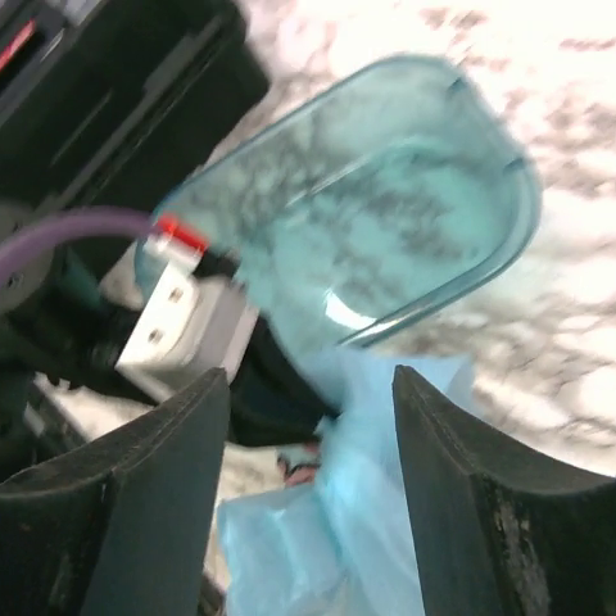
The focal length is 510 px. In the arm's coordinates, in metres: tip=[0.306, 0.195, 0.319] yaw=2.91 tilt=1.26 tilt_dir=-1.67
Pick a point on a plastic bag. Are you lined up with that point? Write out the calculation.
Plastic bag: at (322, 548)
Going straight down, the gripper lands at: (464, 455)
Gap right in the image ≈ -0.047 m
Gap up in the image ≈ -0.057 m
Image right, in the arm's axes = (cos(yaw), sin(yaw)) = (cos(2.91), sin(2.91)) = (-0.973, 0.230)
Image up, in the arm's axes = (-sin(yaw), cos(yaw)) = (-0.230, -0.973)
Move = gap right × image right + gap up × image up = -0.047 × (-0.973, 0.230) + (-0.057) × (-0.230, -0.973) = (0.059, 0.045) m
Target = tip + move = (0.306, 0.195) + (0.059, 0.045) = (0.365, 0.240) m
Length of the move = √(0.059² + 0.045²) = 0.074 m
Lined up (within 0.02 m)? 0.074 ≥ 0.02, so no
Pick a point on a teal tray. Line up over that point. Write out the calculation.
Teal tray: at (385, 199)
Going straight down, the gripper lands at: (464, 455)
Gap right in the image ≈ -0.053 m
Gap up in the image ≈ 0.257 m
Image right, in the arm's axes = (cos(yaw), sin(yaw)) = (cos(2.91), sin(2.91)) = (-0.973, 0.230)
Image up, in the arm's axes = (-sin(yaw), cos(yaw)) = (-0.230, -0.973)
Move = gap right × image right + gap up × image up = -0.053 × (-0.973, 0.230) + 0.257 × (-0.230, -0.973) = (-0.008, -0.262) m
Target = tip + move = (0.306, 0.195) + (-0.008, -0.262) = (0.298, -0.067) m
Length of the move = √((-0.008)² + (-0.262)²) = 0.262 m
Lined up before moving (within 0.02 m)? 0.262 ≥ 0.02, so no
